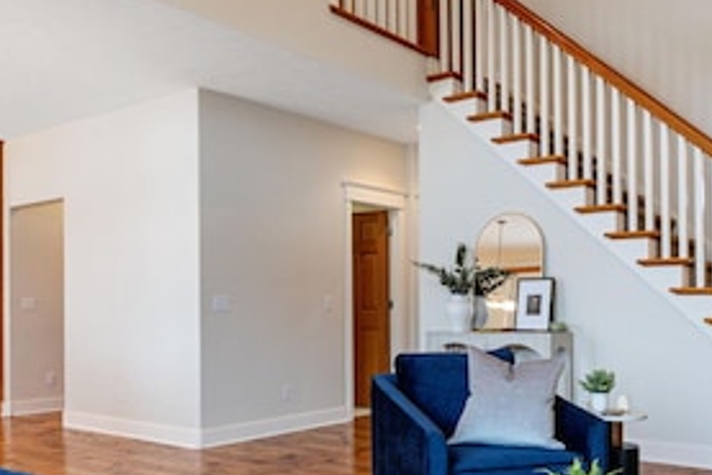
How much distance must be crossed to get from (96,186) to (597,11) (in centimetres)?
430

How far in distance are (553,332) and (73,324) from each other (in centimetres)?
404

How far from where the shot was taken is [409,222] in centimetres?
742

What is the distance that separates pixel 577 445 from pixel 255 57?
320 centimetres

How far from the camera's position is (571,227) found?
16.6ft

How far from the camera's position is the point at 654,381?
4.55 meters

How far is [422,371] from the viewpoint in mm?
3328

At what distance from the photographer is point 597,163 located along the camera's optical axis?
511cm

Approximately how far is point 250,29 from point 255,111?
1481mm

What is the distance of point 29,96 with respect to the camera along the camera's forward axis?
6070 millimetres

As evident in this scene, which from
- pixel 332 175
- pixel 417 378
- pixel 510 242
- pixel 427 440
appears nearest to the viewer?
pixel 427 440

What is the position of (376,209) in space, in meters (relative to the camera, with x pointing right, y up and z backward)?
(0.23, 0.25, -7.43)

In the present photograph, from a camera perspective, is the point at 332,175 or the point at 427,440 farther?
the point at 332,175

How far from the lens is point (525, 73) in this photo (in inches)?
220

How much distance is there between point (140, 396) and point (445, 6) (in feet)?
12.5

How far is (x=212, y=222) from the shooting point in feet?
18.7

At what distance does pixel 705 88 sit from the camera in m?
5.43

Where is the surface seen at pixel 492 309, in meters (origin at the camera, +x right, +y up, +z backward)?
(1.00, -0.53, -5.37)

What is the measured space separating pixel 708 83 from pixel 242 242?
3652mm

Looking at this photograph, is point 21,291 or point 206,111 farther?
point 21,291

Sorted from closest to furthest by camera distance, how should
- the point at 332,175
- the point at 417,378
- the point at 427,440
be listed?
the point at 427,440 → the point at 417,378 → the point at 332,175

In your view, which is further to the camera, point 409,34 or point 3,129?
point 3,129

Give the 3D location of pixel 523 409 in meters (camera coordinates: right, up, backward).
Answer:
(0.69, -0.71, -2.99)
